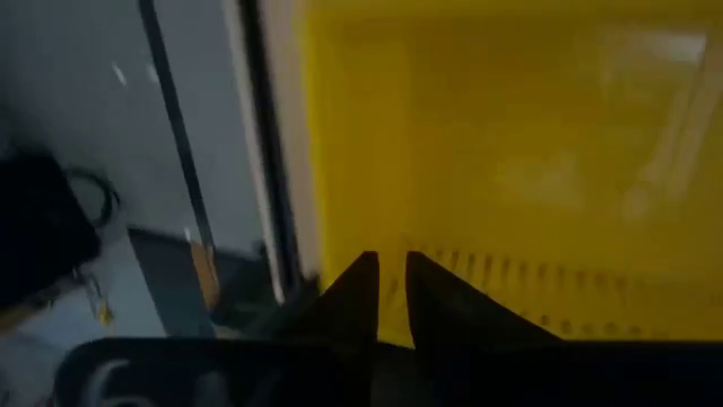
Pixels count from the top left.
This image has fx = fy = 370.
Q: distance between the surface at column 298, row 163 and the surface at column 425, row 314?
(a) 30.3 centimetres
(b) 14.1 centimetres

(b)

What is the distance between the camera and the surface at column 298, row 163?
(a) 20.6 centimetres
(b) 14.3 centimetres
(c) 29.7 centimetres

(a)

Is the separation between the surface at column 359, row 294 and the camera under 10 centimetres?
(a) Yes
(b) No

(a)

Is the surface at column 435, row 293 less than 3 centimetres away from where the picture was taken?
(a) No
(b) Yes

(a)

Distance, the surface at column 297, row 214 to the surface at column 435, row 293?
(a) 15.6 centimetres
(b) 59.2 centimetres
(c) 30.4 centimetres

(a)

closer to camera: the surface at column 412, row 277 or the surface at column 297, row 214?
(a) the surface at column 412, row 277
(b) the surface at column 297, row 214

(a)

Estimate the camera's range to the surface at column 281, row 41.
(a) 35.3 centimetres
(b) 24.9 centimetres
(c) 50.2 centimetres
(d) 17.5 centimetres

(d)

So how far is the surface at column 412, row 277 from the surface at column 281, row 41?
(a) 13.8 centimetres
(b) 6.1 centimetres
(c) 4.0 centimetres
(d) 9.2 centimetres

(a)

